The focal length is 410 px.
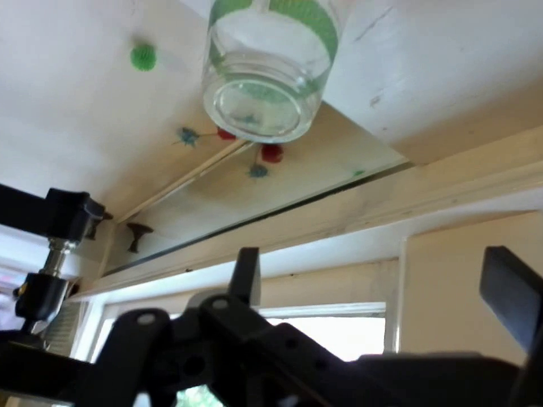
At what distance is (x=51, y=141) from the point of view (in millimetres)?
1011

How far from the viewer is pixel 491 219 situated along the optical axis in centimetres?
33.9

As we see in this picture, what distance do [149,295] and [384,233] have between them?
765mm

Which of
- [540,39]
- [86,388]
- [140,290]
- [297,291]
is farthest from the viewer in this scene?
[140,290]

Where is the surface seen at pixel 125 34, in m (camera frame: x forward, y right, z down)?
(0.646, -0.221, -0.256)

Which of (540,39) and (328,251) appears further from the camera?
(328,251)

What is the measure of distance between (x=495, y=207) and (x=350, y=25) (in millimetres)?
183

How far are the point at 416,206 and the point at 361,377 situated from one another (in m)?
0.325

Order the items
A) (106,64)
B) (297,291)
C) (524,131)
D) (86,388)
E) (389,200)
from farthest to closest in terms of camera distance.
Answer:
(106,64)
(297,291)
(389,200)
(524,131)
(86,388)

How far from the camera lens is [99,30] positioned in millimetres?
648

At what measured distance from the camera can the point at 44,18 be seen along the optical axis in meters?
0.646

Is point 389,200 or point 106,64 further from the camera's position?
point 106,64

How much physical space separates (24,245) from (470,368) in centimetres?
136.1

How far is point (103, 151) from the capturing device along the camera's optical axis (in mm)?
1016

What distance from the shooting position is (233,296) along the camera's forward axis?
120mm

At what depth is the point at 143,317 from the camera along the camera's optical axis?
0.108 m

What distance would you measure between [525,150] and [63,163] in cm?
108.1

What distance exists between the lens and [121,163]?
1.062m

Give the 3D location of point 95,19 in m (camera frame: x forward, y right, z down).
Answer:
(0.630, -0.258, -0.271)

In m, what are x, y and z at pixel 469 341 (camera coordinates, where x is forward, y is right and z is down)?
(0.322, 0.158, 0.110)

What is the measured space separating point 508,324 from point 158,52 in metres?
0.657

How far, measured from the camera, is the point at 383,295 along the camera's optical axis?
468 millimetres

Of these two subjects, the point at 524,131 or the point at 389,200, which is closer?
the point at 524,131
